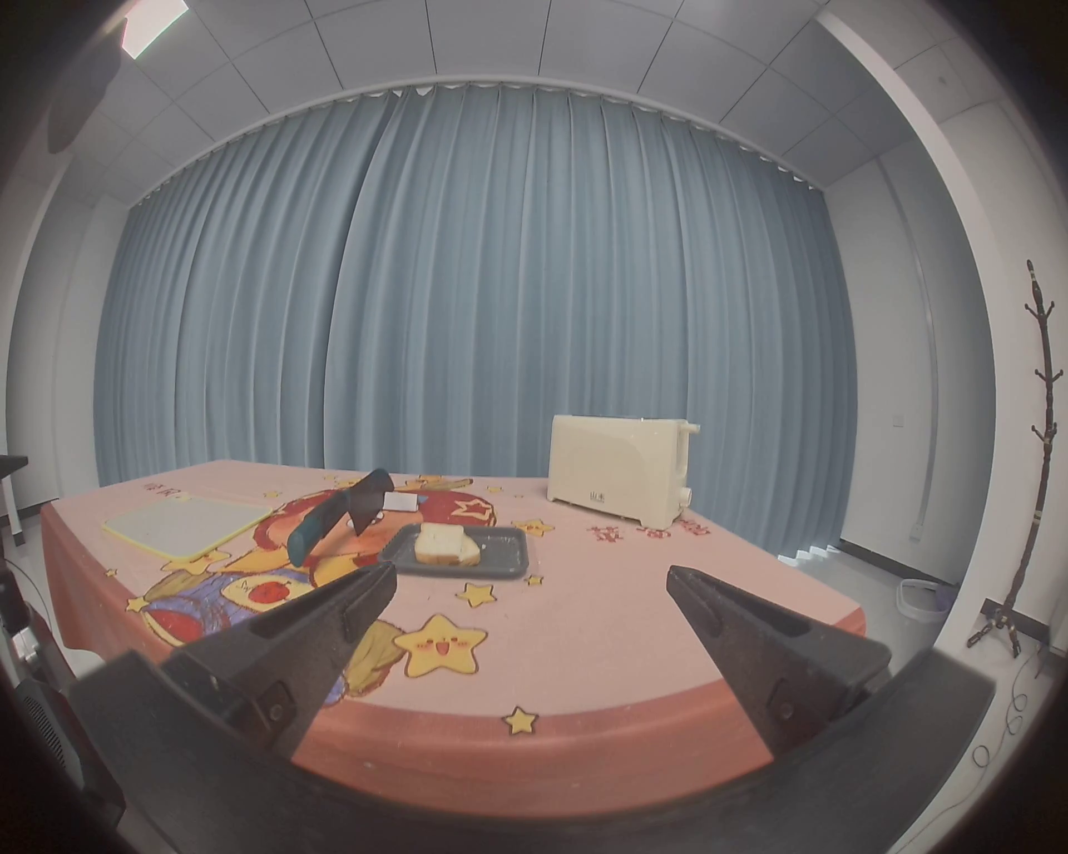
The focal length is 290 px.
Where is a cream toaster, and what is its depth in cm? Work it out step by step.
Location: (621, 467)
Edge pixels: (615, 514), (627, 418)
Size in the image = sqrt((627 - 615)^2 + (514 - 418)^2) = 97 px
Real size: about 14.9 cm
Depth = focal length * real size / size in the image = 290 * 14.9 / 97 = 44.5 cm
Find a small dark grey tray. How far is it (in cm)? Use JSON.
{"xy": [502, 547], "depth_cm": 32.9}
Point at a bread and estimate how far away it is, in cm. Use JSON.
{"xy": [439, 544], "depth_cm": 27.6}
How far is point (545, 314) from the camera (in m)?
1.146
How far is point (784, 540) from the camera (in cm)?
137.4
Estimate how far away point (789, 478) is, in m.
1.317
